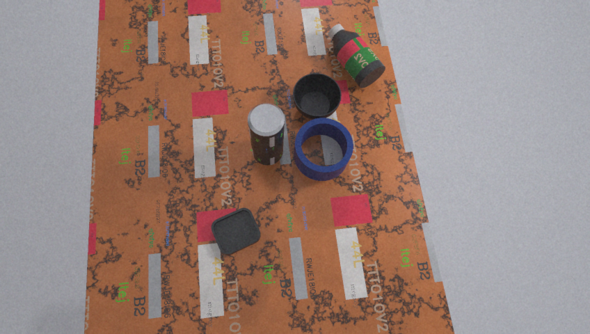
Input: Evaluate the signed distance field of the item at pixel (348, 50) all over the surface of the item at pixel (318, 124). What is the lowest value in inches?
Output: ~3.8 inches.
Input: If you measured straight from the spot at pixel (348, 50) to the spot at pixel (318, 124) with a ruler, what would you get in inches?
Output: ~6.1 inches.
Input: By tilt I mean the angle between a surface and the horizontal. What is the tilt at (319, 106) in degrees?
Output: ~0°.
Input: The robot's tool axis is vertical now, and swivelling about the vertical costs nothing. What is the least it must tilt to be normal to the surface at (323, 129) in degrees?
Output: ~90°.
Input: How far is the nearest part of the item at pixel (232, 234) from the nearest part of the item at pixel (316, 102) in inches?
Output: ~7.3 inches.
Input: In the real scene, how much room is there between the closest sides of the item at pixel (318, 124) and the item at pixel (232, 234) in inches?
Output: ~4.3 inches.
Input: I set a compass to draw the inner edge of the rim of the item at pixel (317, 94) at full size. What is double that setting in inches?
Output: ~3.2 inches.
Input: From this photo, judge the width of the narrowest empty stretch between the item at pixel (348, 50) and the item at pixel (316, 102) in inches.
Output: ~1.7 inches.
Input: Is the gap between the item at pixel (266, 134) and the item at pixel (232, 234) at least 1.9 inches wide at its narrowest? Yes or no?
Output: Yes.
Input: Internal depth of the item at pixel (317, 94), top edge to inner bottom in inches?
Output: ~1.5 inches.
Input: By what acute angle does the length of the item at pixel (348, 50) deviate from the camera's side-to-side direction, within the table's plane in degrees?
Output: ~57°.
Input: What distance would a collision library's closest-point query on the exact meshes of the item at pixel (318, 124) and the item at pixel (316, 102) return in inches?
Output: ~0.2 inches.
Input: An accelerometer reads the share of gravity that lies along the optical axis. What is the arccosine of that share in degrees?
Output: ~19°.
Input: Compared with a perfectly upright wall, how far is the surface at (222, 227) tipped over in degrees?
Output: ~90°.
